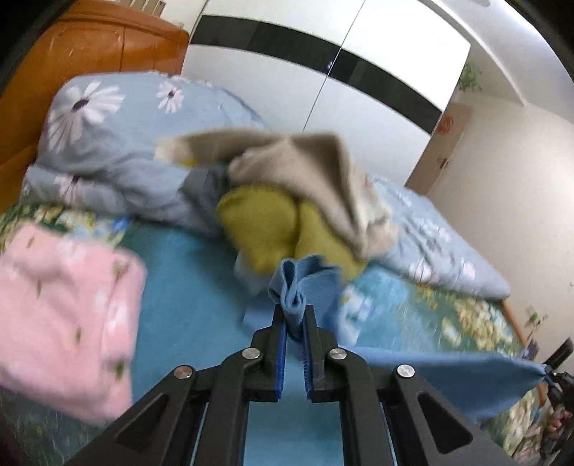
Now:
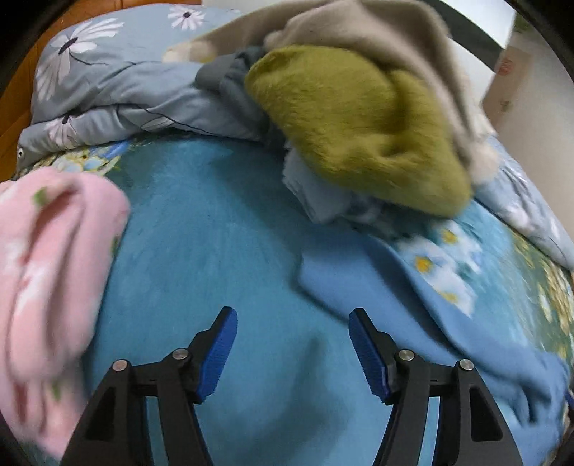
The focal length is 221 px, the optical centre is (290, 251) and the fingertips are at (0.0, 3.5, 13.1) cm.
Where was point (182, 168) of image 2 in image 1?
[172, 255]
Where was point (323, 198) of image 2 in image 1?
[255, 282]
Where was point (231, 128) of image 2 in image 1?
[203, 229]
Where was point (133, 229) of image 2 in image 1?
[147, 291]
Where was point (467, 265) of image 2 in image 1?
[356, 316]
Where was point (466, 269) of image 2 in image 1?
[354, 318]
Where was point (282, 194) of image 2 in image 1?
[233, 279]
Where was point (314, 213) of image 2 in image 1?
[250, 291]
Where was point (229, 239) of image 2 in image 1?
[204, 304]
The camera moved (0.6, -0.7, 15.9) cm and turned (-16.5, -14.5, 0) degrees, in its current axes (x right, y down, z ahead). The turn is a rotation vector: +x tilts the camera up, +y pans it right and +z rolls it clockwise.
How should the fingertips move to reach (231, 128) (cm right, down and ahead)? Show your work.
Same point in image 1: (203, 229)
Lens distortion: too large to triangulate
Depth by eye ~ 23.2 cm
Right of the camera ~ -7.1 cm
Down from the camera ~ -15.0 cm
Offset = (right, down, depth) - fingertips = (-7.1, -15.0, 23.2) - (0.0, 3.5, 13.1) = (-7.1, -18.5, 10.1) cm
Would closing now pinch that exact spot? no
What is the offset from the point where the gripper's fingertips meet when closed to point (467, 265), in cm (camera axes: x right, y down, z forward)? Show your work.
Same point in image 1: (356, 316)
Lens distortion: too large to triangulate
Depth by eye ~ 20.4 cm
Right of the camera ~ 21.7 cm
Down from the camera ~ 1.7 cm
Offset = (right, down, depth) - fingertips = (21.7, 1.7, 20.4) - (0.0, 3.5, 13.1) = (21.7, -1.8, 7.3) cm
Would closing now pinch that exact spot? no
